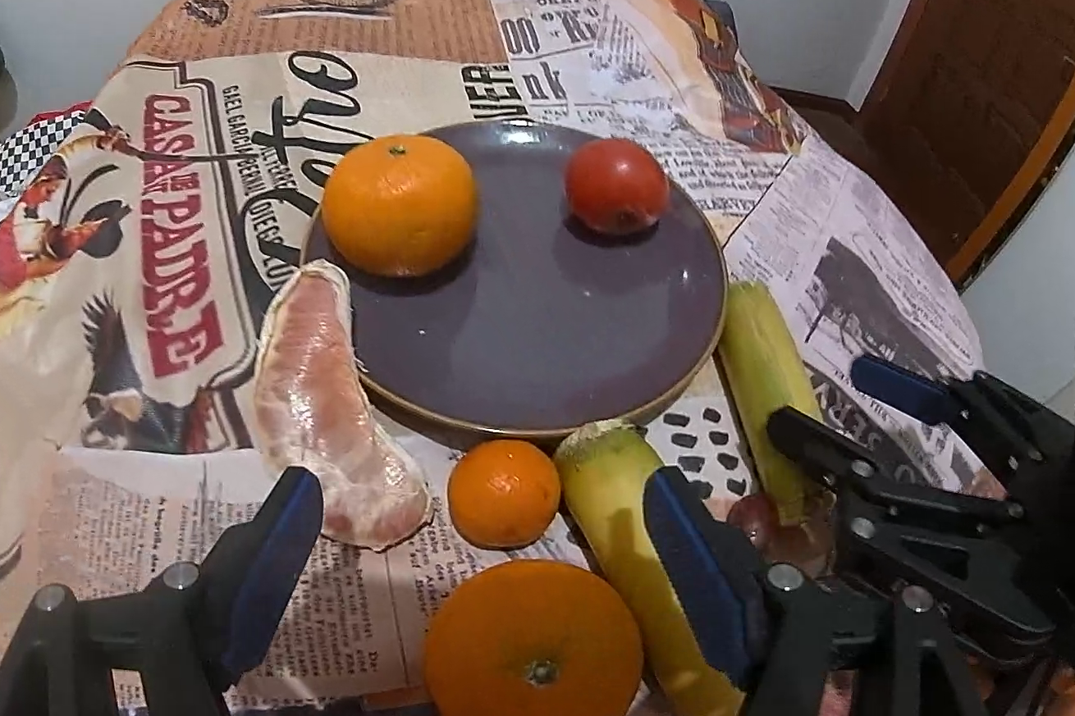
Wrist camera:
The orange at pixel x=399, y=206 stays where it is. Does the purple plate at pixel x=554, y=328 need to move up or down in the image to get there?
up
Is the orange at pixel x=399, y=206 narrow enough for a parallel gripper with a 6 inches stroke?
yep
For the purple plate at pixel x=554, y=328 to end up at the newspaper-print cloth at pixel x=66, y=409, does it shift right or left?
left
